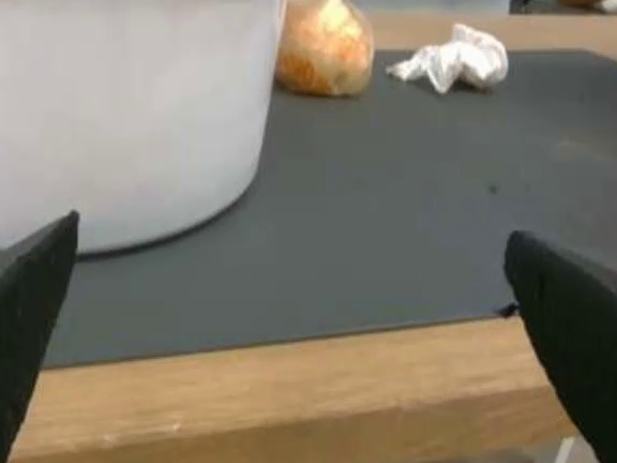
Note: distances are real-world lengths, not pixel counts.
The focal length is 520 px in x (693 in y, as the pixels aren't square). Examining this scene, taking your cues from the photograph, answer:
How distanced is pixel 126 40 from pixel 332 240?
0.118 meters

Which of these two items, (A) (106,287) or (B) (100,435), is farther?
(A) (106,287)

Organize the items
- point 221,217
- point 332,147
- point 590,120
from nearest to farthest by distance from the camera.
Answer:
point 221,217 → point 332,147 → point 590,120

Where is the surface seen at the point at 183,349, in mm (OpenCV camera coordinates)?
(-45, 32, 181)

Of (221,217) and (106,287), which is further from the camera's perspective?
(221,217)

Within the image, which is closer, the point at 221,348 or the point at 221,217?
the point at 221,348

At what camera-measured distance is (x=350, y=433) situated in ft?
0.563

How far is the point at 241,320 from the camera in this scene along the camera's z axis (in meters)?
0.198

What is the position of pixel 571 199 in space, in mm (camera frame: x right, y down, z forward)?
(148, -13, 313)

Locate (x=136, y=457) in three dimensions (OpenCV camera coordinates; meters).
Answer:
(-0.052, 0.051, 0.151)

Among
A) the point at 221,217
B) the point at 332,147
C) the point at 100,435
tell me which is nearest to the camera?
the point at 100,435

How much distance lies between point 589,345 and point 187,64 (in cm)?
15.3

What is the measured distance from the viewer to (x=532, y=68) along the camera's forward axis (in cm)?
57.4

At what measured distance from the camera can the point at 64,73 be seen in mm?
176

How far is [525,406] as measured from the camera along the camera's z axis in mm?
190

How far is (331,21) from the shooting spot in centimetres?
42.3

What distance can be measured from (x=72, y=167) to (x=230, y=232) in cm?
7.9

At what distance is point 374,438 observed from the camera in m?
0.175

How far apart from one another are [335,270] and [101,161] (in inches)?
4.13

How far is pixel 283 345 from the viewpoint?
0.623 ft

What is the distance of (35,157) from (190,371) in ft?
0.284

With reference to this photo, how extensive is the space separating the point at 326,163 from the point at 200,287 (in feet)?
0.448

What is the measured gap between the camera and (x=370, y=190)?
30.1cm
